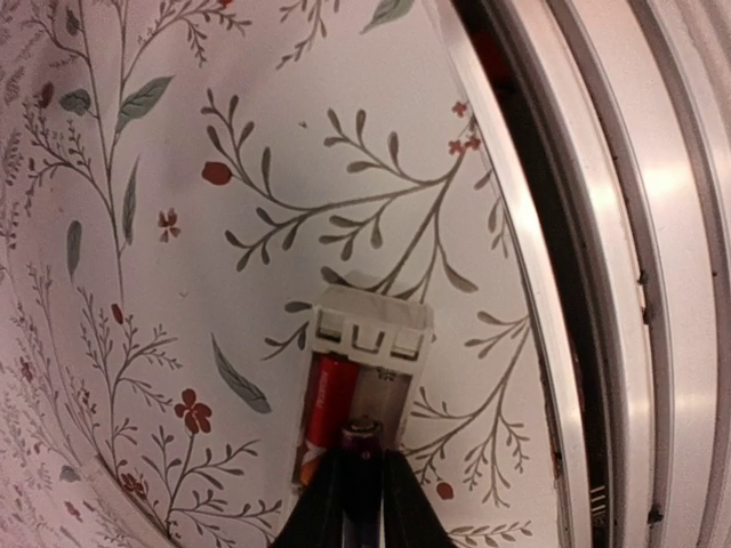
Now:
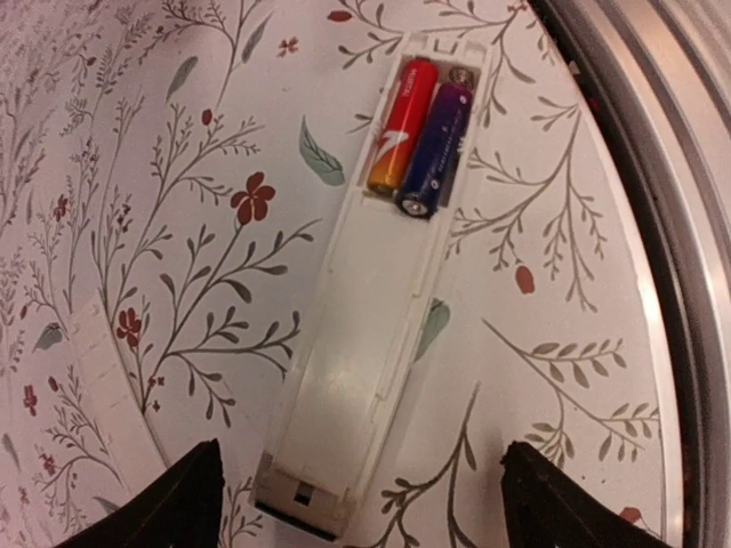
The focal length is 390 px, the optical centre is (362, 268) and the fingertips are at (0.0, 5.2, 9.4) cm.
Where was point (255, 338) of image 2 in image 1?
[235, 511]
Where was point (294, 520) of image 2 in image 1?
out of view
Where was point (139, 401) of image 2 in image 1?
[164, 531]
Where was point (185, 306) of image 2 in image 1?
[172, 482]
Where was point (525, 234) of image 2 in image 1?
[447, 460]
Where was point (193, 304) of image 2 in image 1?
[178, 482]
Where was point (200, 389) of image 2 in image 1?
[207, 533]
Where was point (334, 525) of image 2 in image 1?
out of view
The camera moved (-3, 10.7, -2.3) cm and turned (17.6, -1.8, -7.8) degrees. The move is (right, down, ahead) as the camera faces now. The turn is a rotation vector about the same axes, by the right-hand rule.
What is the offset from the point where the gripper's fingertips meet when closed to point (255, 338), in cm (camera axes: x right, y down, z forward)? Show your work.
Match in image 1: (235, 511)
Lens distortion: too large to triangulate
Depth by eye ≈ 12.4 cm
Right of the camera = (x - centre x) × depth / focal length = (255 - 362) × 12.4 / 390 = -3.4 cm
Down from the camera = (y - centre y) × depth / focal length = (338 - 268) × 12.4 / 390 = 2.2 cm
Offset = (right, down, depth) - fingertips = (-3.4, 2.2, 12.4) - (0.0, 5.2, 9.4) = (-3.4, -3.0, 3.0) cm
Would the fingertips close on that exact spot? no
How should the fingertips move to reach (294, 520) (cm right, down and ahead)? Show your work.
Match in image 1: out of view, so can't triangulate
Depth by eye ≈ 8.8 cm
Right of the camera ≈ -1.8 cm
Down from the camera ≈ 6.7 cm
Offset = (right, down, depth) - fingertips = (-1.8, 6.7, 8.8) - (0.0, 5.2, 9.4) = (-1.8, 1.5, -0.6) cm
Would the fingertips close on that exact spot? maybe
